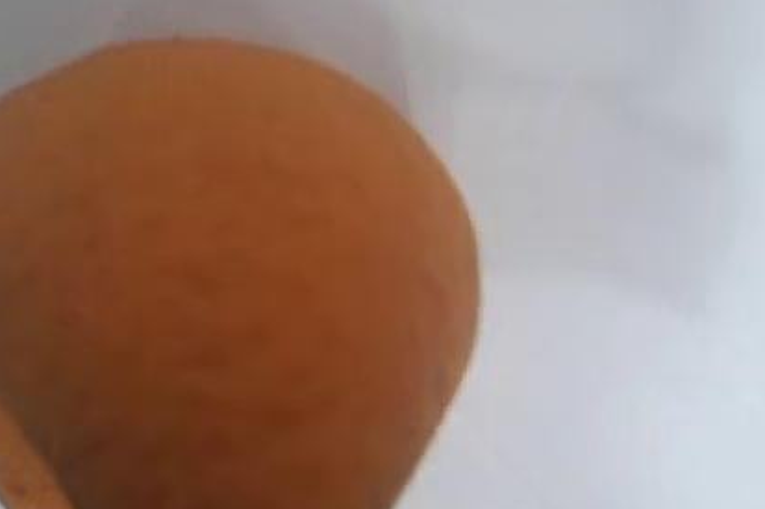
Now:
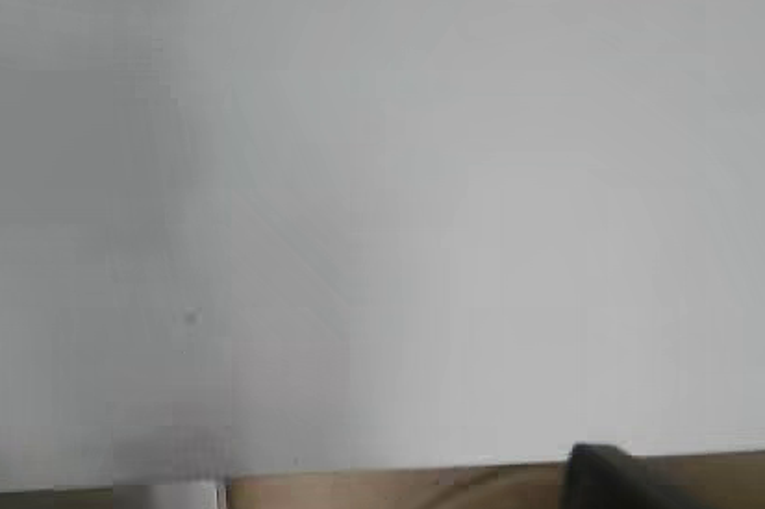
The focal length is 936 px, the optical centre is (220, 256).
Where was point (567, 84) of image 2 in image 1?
out of view
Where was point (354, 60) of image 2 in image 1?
out of view
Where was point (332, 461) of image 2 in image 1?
out of view
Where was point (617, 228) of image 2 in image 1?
out of view
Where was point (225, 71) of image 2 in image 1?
out of view
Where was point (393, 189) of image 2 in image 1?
out of view
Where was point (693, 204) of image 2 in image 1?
out of view
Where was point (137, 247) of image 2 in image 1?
out of view
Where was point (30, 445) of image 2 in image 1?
out of view
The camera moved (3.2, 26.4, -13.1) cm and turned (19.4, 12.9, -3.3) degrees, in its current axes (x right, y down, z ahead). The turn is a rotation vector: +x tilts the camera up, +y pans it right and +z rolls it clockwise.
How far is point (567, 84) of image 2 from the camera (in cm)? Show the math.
In image 1: out of view, so can't triangulate
Depth ≈ 31.5 cm
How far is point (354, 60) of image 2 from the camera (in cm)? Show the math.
In image 1: out of view, so can't triangulate
Depth ≈ 31.4 cm
